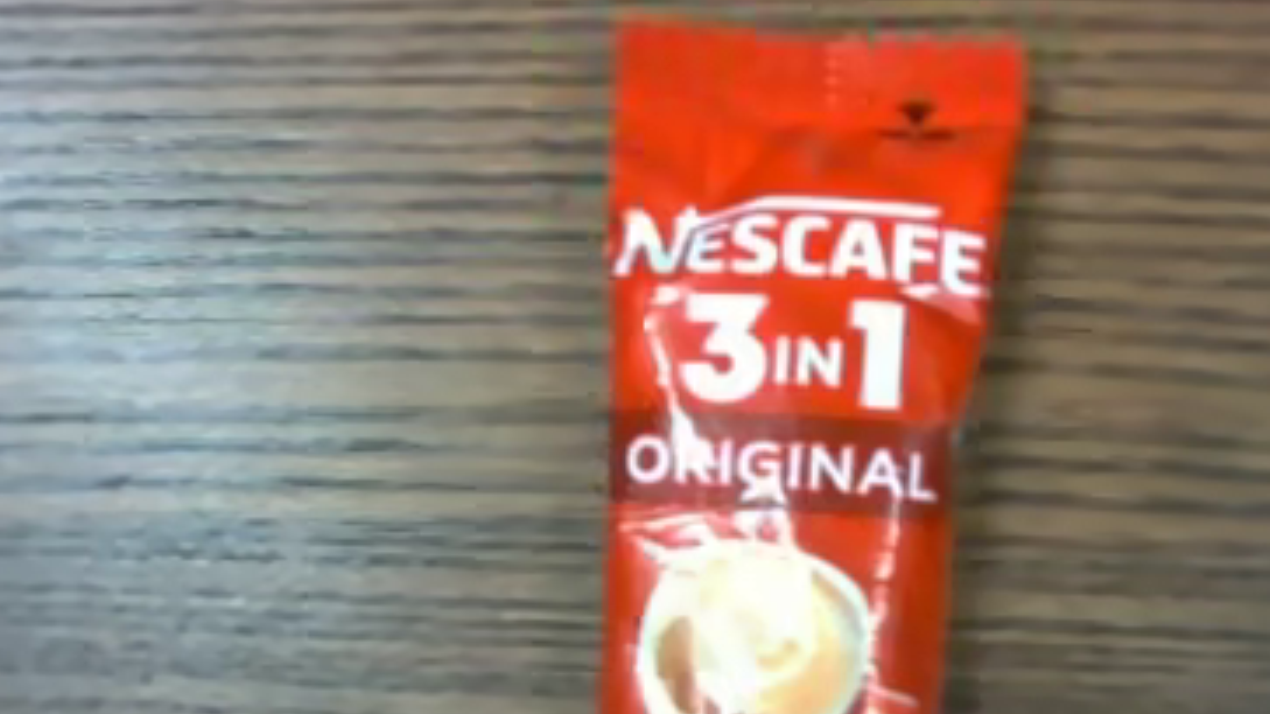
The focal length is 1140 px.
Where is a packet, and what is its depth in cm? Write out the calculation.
Pixel: (813, 152)
Endpoints: (607, 582), (945, 603)
Span in the image = √((945 − 607)² + (603 − 582)²) = 339 px
Actual span ≈ 2.6 cm
Depth = focal length × actual span ÷ span in the image = 1140 × 2.6 ÷ 339 = 8.7 cm
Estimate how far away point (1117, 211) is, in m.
0.099
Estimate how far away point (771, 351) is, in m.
0.086
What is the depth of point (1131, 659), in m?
0.098
